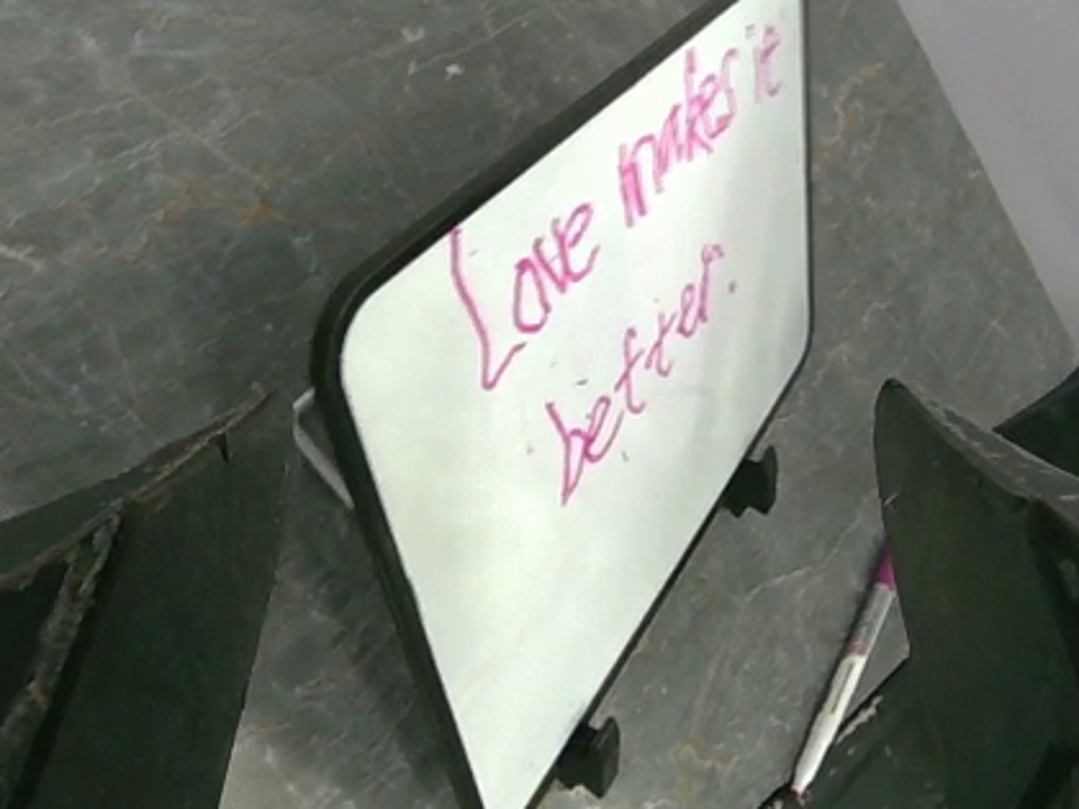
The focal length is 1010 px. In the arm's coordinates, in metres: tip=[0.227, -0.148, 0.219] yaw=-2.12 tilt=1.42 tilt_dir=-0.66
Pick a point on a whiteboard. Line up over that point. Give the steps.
Whiteboard: at (556, 373)
Going straight down, the gripper lands at: (153, 638)
Gap right in the image: about 0.071 m
Gap up in the image: about 0.067 m
Image right, in the arm's axes = (cos(yaw), sin(yaw)) = (cos(-2.12), sin(-2.12)) = (-0.522, -0.853)
Image up, in the arm's axes = (-sin(yaw), cos(yaw)) = (0.853, -0.522)
Move = gap right * image right + gap up * image up = 0.071 * (-0.522, -0.853) + 0.067 * (0.853, -0.522) = (0.020, -0.096) m
Target = tip + move = (0.227, -0.148) + (0.020, -0.096) = (0.247, -0.244) m
Length of the move = sqrt(0.020^2 + (-0.096)^2) = 0.098 m
Already lined up (within 0.02 m)? 0.098 >= 0.02, so no
